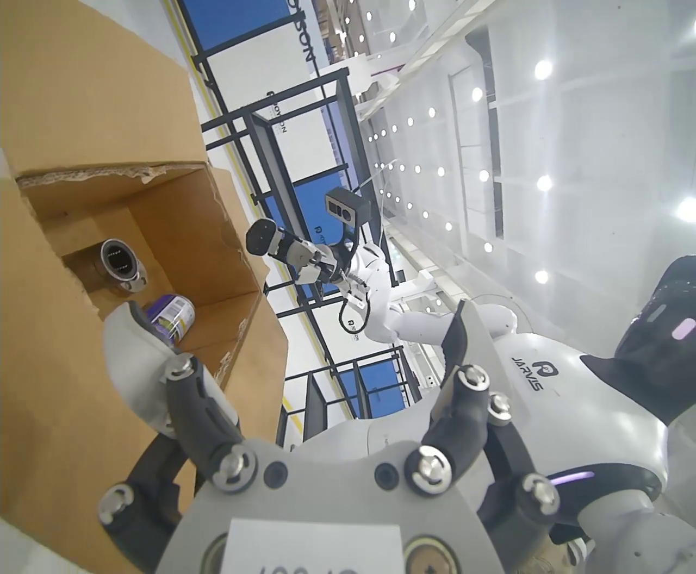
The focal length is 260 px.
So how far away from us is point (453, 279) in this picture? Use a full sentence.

The range from the camera to point (453, 279) is 6.03 m.

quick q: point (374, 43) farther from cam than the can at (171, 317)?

Yep.

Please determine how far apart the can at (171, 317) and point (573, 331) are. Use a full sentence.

A string stretched from the can at (171, 317) to point (573, 331) would measure 5.74 m.

